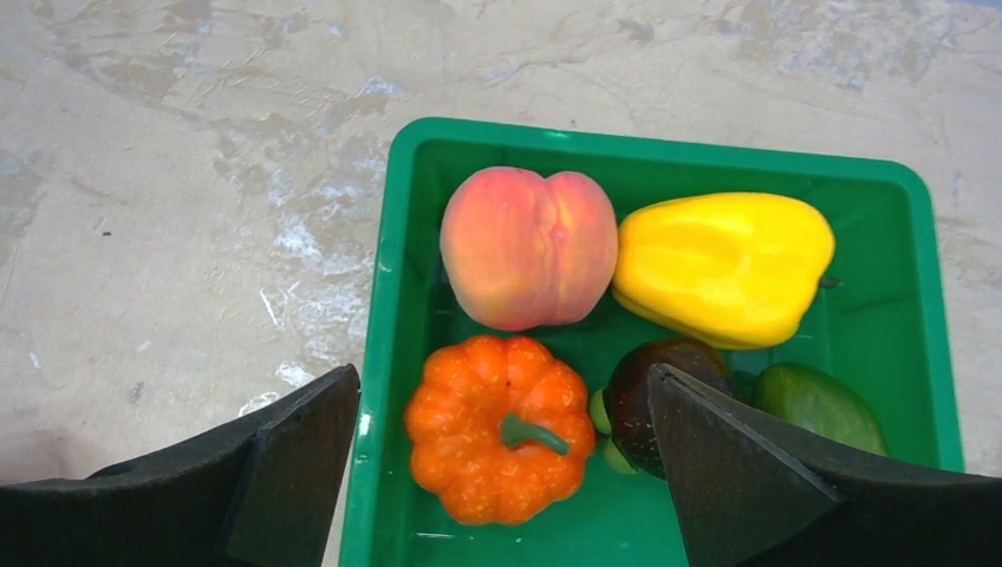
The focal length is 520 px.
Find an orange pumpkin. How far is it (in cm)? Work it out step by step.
Location: (495, 414)
Opposite edges: (488, 335), (511, 523)
Apparent size = sqrt((511 - 488)^2 + (523 - 335)^2) = 189 px
Physical size ≈ 7.5 cm
Distance from the camera = focal length * physical size / apparent size = 520 * 7.5 / 189 = 20.6 cm
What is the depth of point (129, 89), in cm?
28.6
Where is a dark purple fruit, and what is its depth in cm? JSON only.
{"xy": [687, 353], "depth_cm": 21.5}
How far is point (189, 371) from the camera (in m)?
0.25
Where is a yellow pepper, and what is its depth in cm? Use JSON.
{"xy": [724, 253], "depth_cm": 21.9}
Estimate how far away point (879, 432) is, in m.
0.22
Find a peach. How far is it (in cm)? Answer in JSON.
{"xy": [531, 236], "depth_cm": 20.1}
